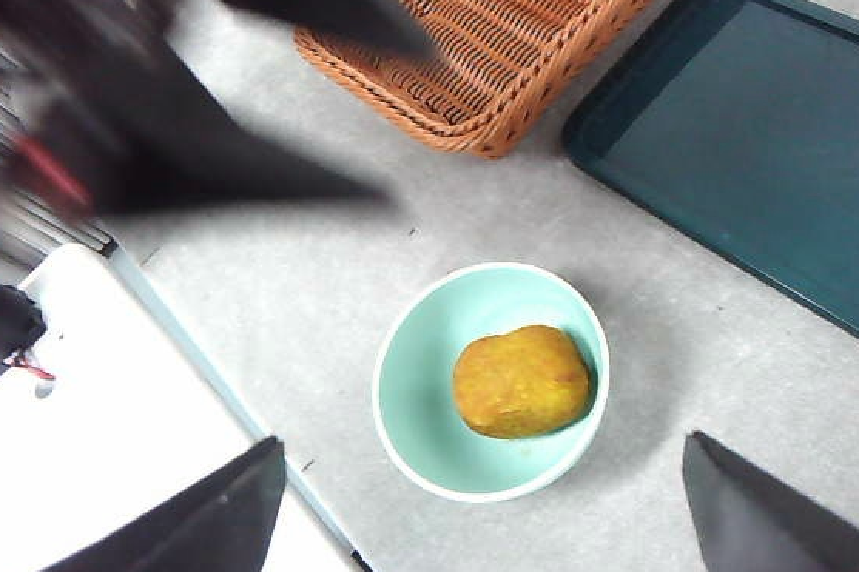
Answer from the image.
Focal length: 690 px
To bring the bowl at 480,299 to the tray at 791,133, should the robot move it toward the left or the right side of the image? right
quick one: does the tray at 791,133 move right or left to get to the basket at 514,37? left
Quick question: if the gripper goes left, does it move away from the fruit at 522,380? Reply YES or NO. YES
From the bowl at 480,299, which vertical direction in the image leads to the basket at 514,37? Say up or down. up
With the tray at 791,133 as the reference, is the bowl at 480,299 down or up on screen? down
